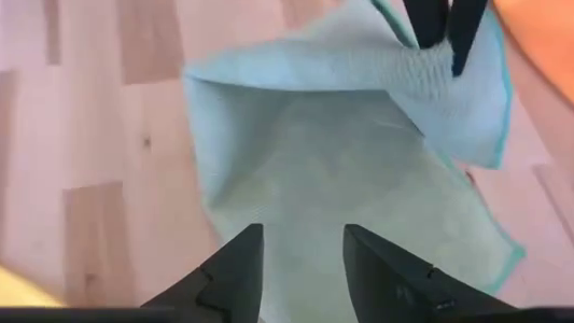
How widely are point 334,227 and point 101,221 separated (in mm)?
149

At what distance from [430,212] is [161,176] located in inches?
7.32

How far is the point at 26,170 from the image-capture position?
0.219m

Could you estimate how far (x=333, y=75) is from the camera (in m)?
0.141

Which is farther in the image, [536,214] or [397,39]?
[536,214]

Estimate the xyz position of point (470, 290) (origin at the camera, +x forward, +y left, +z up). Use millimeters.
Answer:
(65, -34, -24)

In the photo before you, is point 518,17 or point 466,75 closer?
point 466,75

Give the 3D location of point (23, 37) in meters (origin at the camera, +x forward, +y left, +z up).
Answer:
(0.258, 0.201, 0.095)

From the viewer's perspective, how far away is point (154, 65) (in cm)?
26.4

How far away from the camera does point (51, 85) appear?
245 millimetres

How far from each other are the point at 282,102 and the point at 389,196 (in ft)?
0.329

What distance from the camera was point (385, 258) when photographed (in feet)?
0.260

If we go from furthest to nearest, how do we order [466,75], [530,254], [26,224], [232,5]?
1. [232,5]
2. [530,254]
3. [26,224]
4. [466,75]

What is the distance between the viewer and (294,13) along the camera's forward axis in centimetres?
30.2

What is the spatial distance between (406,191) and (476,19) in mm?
152

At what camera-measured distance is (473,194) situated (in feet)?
0.838

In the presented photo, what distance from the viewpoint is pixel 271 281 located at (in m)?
0.213

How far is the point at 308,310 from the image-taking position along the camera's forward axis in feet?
0.686

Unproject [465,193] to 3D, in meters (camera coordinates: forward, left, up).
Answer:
(0.255, -0.128, -0.023)

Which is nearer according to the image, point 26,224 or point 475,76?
point 475,76

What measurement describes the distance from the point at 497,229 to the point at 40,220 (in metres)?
0.303

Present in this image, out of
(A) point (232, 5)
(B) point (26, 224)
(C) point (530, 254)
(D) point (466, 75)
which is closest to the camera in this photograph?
(D) point (466, 75)

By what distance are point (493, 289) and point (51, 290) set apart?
276mm
